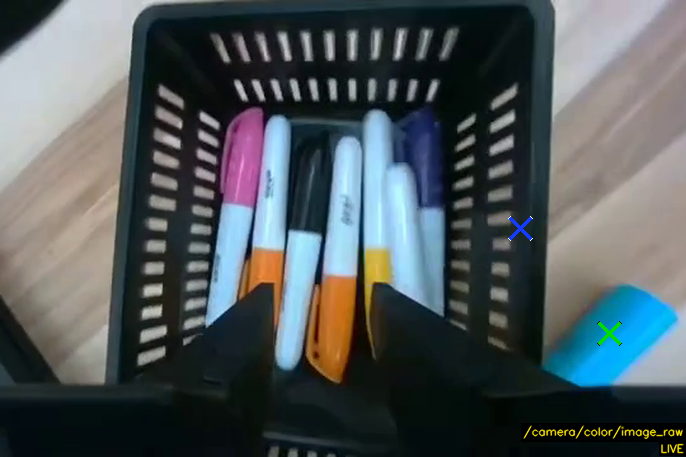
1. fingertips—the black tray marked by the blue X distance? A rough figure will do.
~0.06 m
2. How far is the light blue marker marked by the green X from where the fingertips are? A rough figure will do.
~0.10 m
